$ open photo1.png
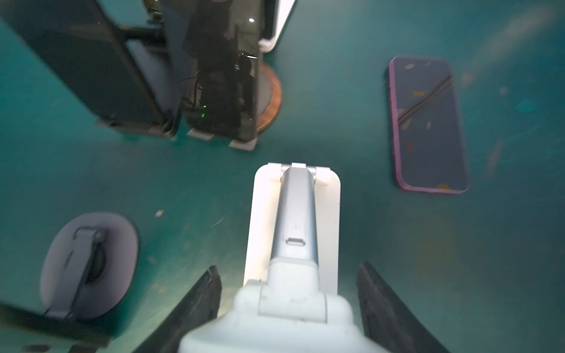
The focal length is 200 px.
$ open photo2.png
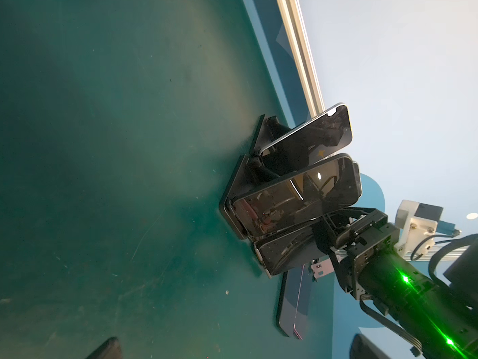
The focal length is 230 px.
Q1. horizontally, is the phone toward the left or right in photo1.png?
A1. Right

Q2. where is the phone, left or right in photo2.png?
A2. Right

